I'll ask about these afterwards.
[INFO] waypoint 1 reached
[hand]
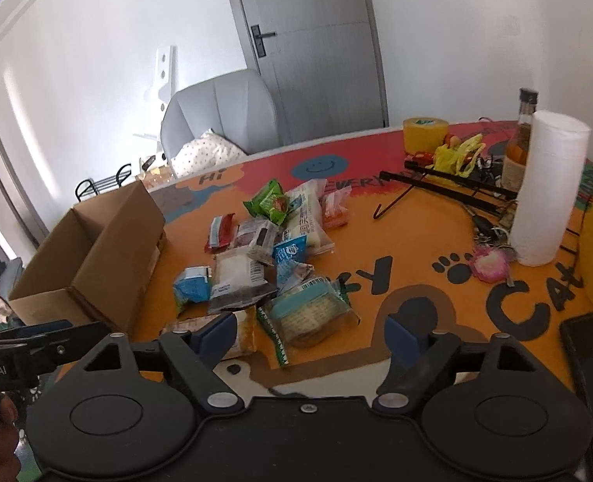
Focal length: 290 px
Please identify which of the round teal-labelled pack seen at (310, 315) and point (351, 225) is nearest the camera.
The round teal-labelled pack seen at (310, 315), it seems.
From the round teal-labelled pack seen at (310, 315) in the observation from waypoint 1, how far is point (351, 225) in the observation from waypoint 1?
Estimated: 5.7 inches.
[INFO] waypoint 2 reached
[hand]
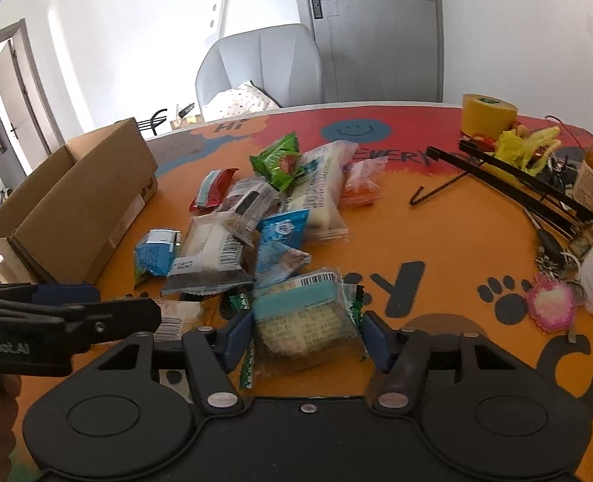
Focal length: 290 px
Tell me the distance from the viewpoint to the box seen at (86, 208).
8.5 inches, roughly.
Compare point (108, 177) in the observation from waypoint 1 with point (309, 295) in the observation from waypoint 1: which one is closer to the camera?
Point (309, 295) in the observation from waypoint 1 is the nearer one.
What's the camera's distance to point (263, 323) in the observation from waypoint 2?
I'd estimate 5.1 inches.
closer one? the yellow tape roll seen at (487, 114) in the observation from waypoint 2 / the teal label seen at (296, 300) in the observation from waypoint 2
The teal label is the nearer one.
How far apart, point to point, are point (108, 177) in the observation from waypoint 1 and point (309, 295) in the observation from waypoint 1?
It's about 98.4 inches.
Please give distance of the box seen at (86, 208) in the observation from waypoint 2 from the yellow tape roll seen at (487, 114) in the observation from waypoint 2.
Roughly 17.9 inches.
